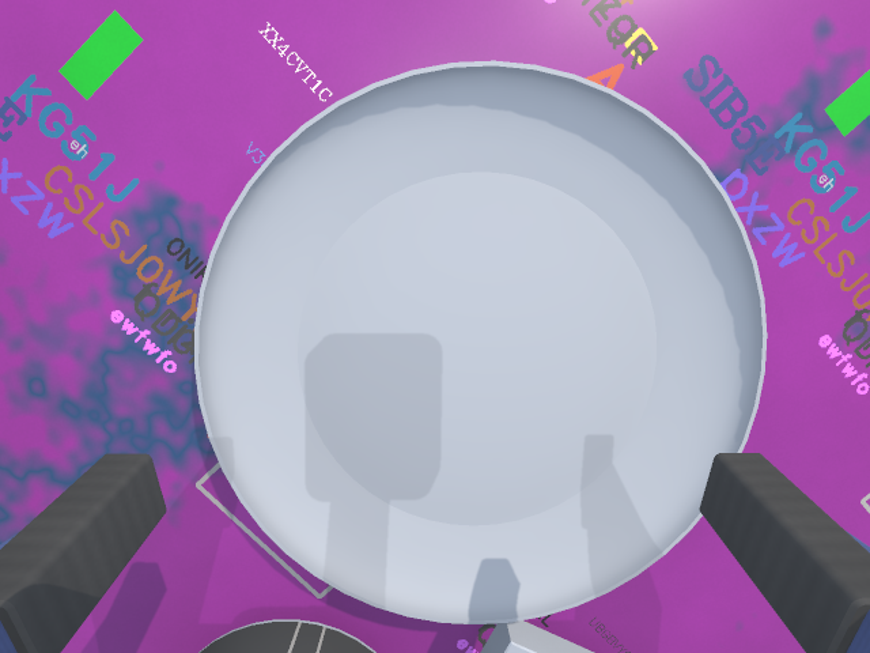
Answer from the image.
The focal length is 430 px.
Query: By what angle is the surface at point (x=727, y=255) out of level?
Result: 42°
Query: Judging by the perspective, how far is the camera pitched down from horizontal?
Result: 82°
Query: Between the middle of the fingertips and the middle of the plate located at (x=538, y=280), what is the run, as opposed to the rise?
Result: 19 mm
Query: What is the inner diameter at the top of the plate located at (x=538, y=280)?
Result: 163 mm
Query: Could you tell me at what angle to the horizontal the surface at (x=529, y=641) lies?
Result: 89°
